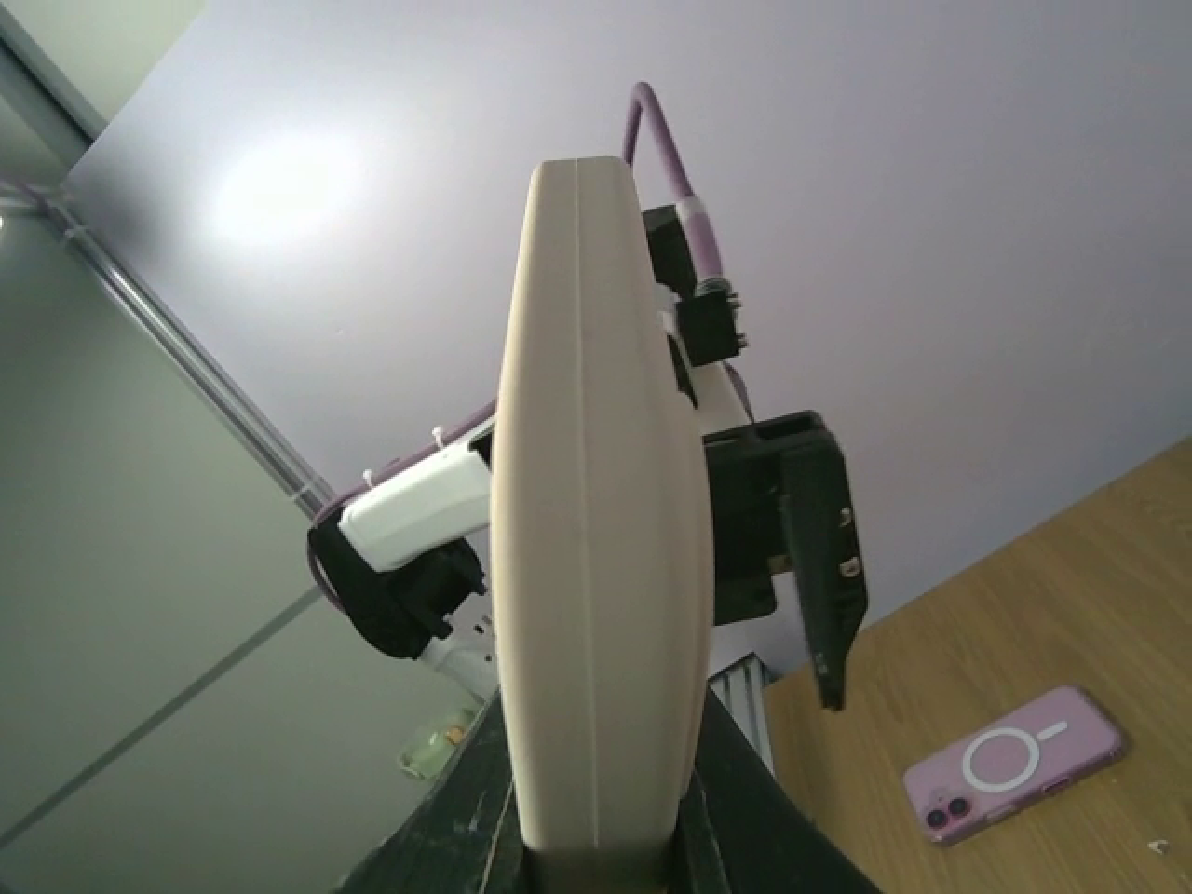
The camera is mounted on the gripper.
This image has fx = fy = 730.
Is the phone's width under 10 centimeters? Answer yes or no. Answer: yes
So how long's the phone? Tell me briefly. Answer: Around 14.9 centimeters long.
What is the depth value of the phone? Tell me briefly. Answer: The camera is 51.1 centimeters from the phone.
